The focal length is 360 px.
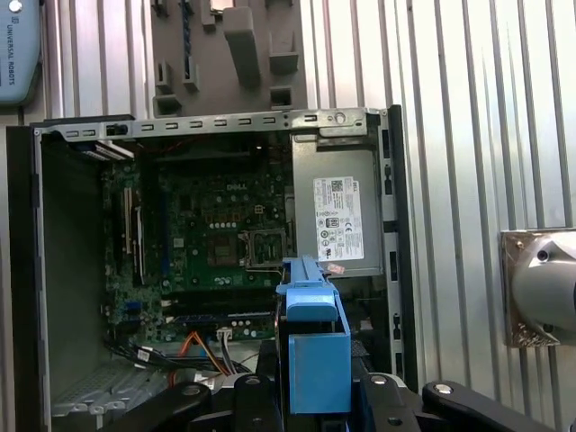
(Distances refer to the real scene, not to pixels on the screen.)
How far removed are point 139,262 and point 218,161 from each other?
0.488ft

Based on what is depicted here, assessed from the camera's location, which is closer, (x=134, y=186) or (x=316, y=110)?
(x=316, y=110)

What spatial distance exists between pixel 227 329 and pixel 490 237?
0.381m

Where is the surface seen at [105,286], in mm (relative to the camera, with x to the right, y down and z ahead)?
(-237, 88, 467)

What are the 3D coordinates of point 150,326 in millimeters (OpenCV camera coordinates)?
(-178, 140, 467)

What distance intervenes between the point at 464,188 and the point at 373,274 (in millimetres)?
255

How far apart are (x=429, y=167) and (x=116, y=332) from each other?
46.9 centimetres

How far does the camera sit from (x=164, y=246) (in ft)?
1.514

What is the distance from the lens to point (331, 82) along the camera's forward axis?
50.1 centimetres

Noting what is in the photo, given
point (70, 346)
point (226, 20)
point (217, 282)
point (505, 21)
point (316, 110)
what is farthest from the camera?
point (505, 21)

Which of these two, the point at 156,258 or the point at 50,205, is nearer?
the point at 50,205

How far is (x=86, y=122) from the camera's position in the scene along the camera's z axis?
33.1 centimetres

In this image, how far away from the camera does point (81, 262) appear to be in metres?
0.408

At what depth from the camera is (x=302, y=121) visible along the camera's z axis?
324mm

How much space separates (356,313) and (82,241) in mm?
354

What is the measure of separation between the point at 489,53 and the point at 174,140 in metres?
0.460

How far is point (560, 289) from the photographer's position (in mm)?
415

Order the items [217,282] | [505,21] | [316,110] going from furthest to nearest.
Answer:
[505,21], [217,282], [316,110]

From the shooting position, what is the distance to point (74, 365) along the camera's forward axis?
38.6 centimetres

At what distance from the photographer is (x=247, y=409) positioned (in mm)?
97

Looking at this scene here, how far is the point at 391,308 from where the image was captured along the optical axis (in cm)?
32.2

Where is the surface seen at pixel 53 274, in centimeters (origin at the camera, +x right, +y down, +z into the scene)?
(-22.3, 5.3, 33.9)
